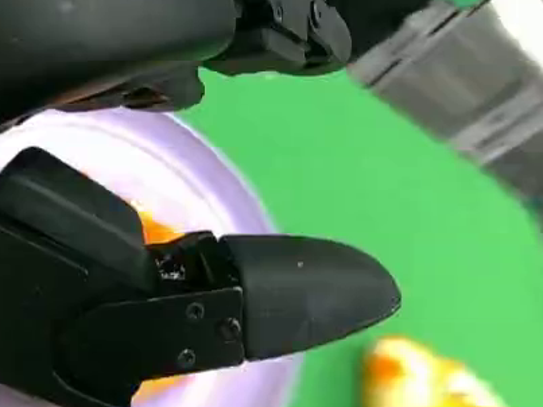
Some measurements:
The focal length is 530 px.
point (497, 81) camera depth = 1320 mm
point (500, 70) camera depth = 1292 mm
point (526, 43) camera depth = 1159 mm
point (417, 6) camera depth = 964 mm
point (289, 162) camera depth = 396 mm
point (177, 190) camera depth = 296 mm
